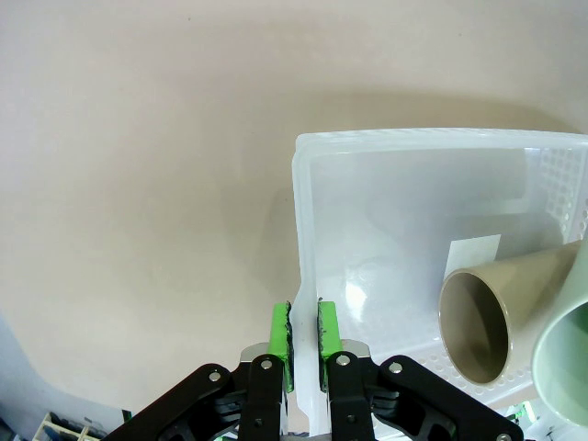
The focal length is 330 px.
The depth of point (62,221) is 227mm.
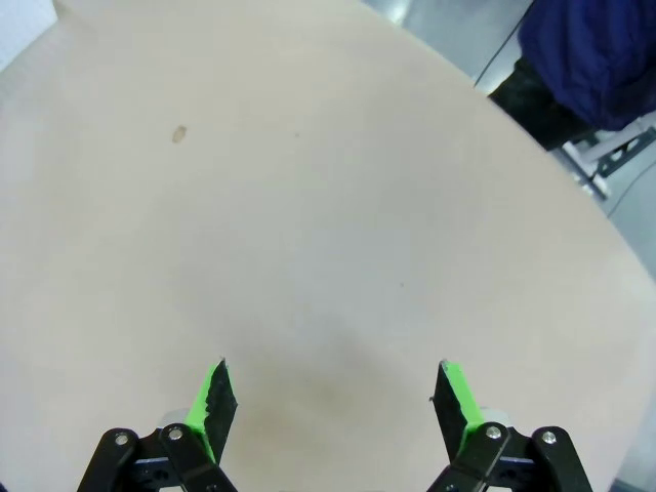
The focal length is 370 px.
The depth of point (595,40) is 368mm.
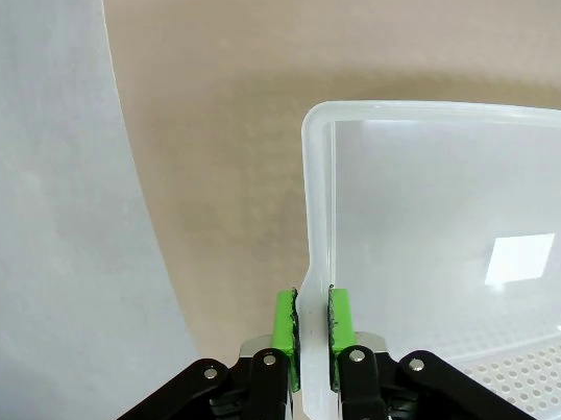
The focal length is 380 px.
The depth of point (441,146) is 180mm.
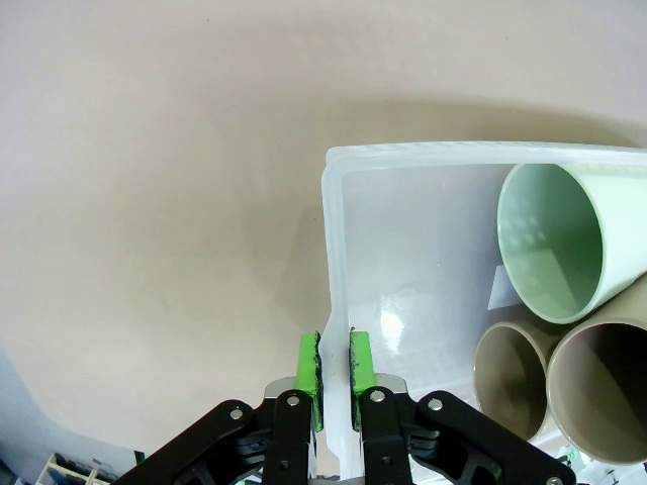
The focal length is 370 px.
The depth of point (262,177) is 224mm.
